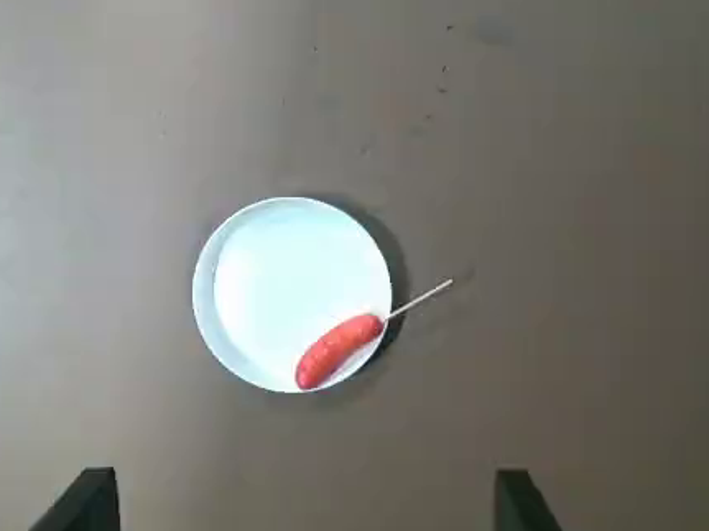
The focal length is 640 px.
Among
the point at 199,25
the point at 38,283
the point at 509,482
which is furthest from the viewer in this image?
the point at 38,283

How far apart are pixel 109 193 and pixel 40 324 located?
0.484ft

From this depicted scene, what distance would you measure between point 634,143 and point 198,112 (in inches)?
15.60

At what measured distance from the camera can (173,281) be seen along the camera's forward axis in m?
0.603

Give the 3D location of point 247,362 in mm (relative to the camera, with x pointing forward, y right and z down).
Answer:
(603, -101, 92)

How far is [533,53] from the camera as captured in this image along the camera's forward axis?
0.563 meters

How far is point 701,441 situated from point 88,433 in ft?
1.946

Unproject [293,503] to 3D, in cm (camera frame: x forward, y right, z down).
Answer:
(63.1, -6.0, 23.5)

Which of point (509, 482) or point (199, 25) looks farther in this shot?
point (199, 25)

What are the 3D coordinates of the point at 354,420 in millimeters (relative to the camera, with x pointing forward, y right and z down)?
(617, 0, 149)

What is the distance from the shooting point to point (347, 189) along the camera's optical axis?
0.586m

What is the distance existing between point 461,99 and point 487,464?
13.64 inches

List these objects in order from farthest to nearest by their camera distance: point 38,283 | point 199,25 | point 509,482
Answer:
1. point 38,283
2. point 199,25
3. point 509,482

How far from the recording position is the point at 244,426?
0.622 metres

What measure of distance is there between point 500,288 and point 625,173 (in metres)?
0.153

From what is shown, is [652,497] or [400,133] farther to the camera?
[652,497]

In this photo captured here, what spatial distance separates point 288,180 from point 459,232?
165mm

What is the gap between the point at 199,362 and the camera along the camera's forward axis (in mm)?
613

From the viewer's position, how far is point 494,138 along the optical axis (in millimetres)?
575

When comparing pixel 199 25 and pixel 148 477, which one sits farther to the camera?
pixel 148 477

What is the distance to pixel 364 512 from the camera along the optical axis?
2.068ft

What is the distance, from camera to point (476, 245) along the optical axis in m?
0.590

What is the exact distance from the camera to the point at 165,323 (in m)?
0.609
